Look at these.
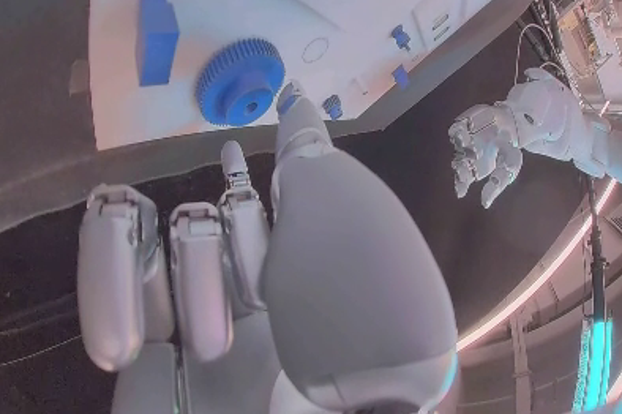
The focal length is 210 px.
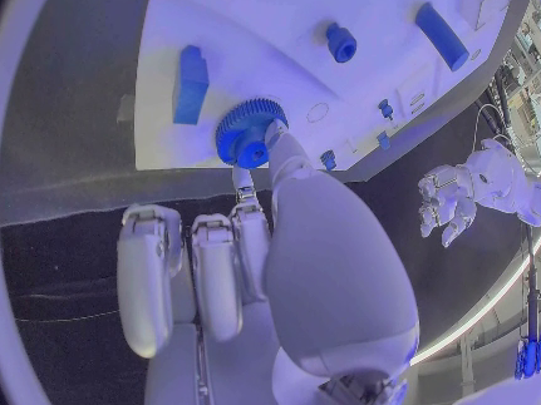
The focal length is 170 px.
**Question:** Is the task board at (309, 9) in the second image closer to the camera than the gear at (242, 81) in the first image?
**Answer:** Yes.

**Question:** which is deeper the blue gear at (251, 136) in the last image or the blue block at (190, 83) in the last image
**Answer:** The blue gear.

